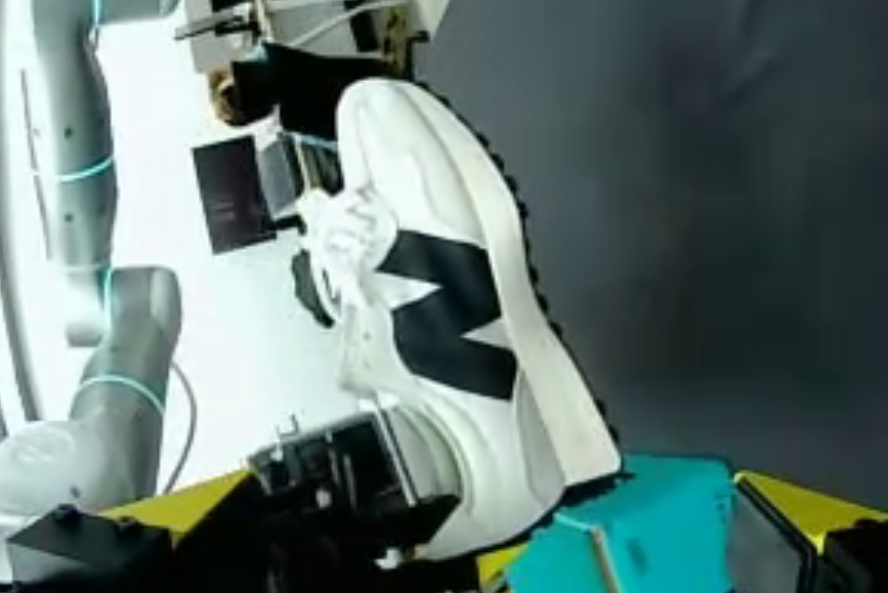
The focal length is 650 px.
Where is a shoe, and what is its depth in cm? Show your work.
Pixel: (419, 247)
Edge pixels: (342, 349), (530, 273)
Apparent span = √((530 - 342)² + (349 - 273)²) = 203 px
Physical span ≈ 11.6 cm
Distance = focal length · physical span / apparent span = 650 · 11.6 / 203 = 37.1 cm
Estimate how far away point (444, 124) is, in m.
0.374
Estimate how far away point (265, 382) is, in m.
3.171
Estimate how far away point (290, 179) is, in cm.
314.2
